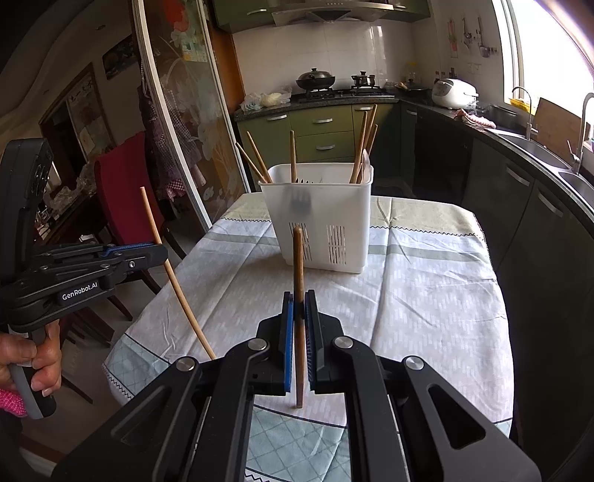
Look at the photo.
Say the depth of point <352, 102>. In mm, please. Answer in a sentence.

Looking through the camera, point <352, 102> is about 1384 mm away.

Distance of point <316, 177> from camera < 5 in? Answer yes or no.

No

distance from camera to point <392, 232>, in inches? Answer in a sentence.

The camera sees point <392, 232> at a depth of 15.5 in.

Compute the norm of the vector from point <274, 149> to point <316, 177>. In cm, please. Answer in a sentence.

Point <316, 177> lies at a distance from point <274, 149> of about 150.7 cm.

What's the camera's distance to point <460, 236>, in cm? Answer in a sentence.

The camera is separated from point <460, 236> by 35.4 cm.

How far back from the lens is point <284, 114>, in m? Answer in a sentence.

The range from the camera to point <284, 114> is 1.464 m.

